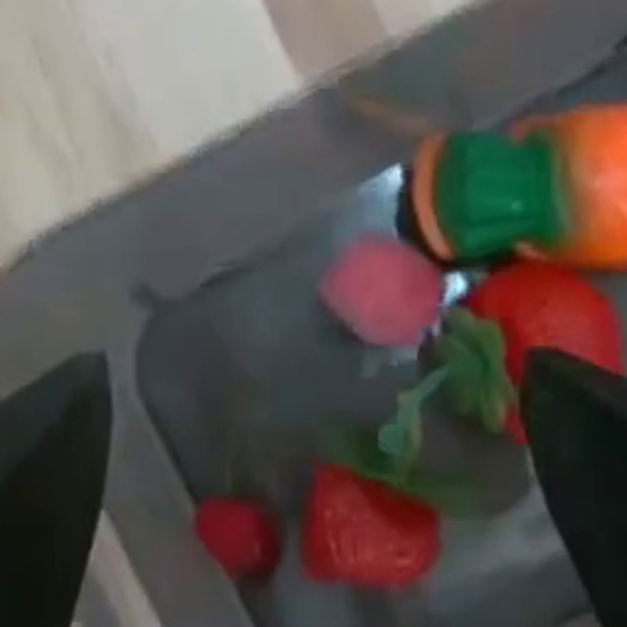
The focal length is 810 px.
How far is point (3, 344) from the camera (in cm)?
14.5
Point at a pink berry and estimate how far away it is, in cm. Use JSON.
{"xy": [383, 287], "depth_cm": 19.5}
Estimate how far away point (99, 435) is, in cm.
9.7
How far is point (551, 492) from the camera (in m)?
0.10
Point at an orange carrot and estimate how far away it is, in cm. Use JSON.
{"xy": [610, 188], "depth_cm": 17.9}
